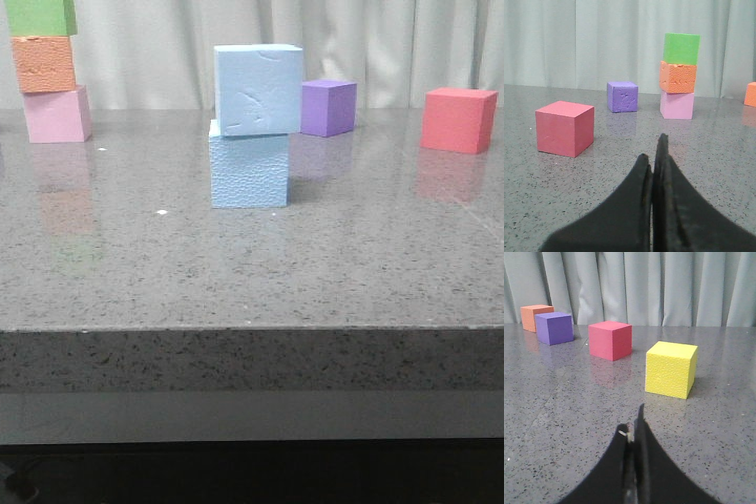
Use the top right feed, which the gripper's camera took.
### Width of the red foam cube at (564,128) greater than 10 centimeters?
no

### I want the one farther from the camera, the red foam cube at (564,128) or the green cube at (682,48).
the green cube

